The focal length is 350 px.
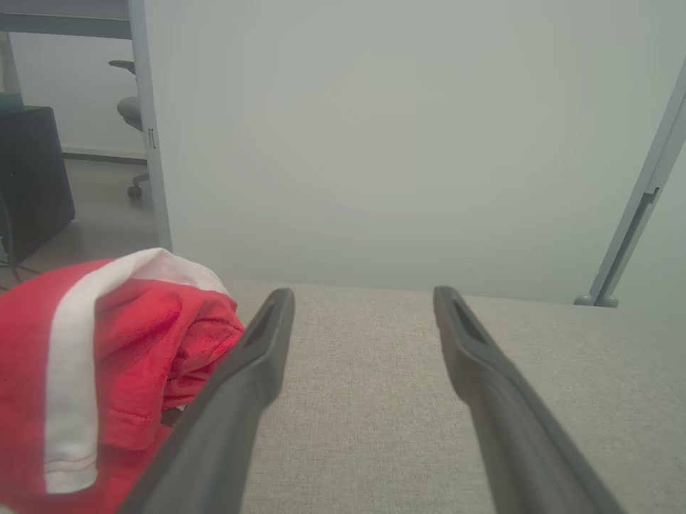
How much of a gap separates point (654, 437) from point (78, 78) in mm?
2920

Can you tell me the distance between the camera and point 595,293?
0.752m

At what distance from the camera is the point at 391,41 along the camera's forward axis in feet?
1.730

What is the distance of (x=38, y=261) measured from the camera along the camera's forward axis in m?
1.262

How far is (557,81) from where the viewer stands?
56.1 cm

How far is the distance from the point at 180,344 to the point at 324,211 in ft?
1.555

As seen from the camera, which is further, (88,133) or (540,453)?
(88,133)

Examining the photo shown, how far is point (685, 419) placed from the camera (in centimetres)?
27.8

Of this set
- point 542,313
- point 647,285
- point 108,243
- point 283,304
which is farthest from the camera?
point 108,243

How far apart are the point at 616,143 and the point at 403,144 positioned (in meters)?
0.405

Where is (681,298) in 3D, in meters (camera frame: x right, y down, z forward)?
(0.803, 0.101, 0.769)

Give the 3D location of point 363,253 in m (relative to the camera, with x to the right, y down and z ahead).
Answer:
(0.038, -0.006, 0.692)

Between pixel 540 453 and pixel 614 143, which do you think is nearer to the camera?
pixel 540 453

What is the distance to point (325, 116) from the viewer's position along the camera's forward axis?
1.886 ft

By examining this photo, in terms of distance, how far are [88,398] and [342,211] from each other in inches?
20.55

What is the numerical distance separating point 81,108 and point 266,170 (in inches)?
92.40

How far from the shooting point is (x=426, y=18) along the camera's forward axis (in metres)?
0.516

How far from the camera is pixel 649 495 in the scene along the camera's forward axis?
0.220 m

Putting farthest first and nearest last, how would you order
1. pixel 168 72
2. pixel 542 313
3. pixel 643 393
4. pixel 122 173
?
1. pixel 122 173
2. pixel 168 72
3. pixel 542 313
4. pixel 643 393

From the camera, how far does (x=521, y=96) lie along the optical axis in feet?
1.869

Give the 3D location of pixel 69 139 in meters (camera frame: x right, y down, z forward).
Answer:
(-1.763, -0.758, 2.314)

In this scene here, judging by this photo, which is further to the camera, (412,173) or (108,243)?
(108,243)

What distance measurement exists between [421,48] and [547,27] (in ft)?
0.684
